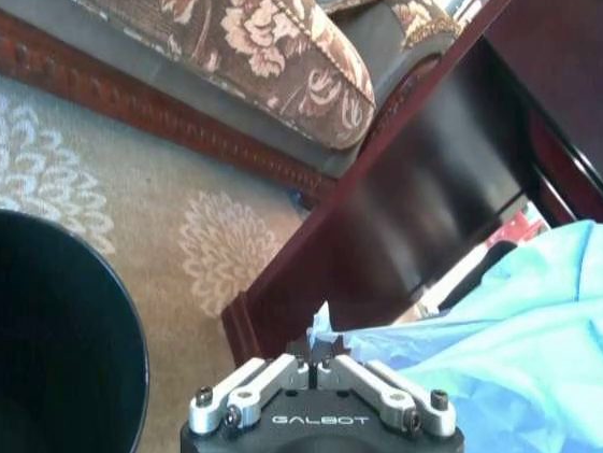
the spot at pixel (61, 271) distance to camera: 359 mm
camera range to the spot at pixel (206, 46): 656 mm
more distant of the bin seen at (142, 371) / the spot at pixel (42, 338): the spot at pixel (42, 338)
